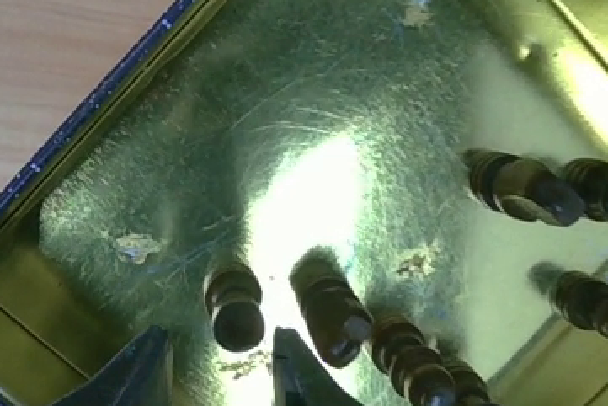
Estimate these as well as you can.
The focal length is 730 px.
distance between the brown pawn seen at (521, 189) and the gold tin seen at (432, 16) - 2 inches.
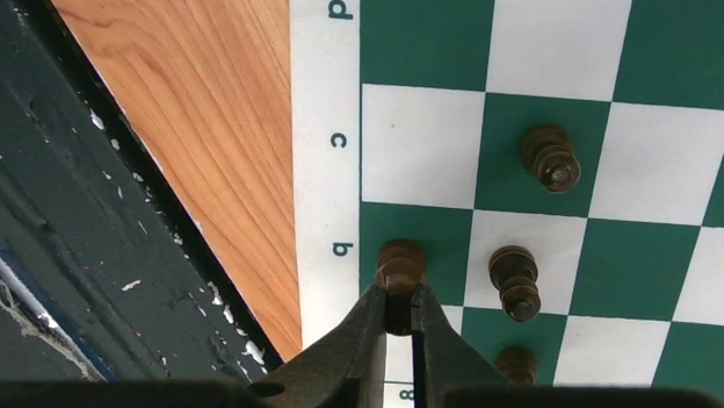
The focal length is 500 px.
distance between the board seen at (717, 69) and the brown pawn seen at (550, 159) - 2 inches.
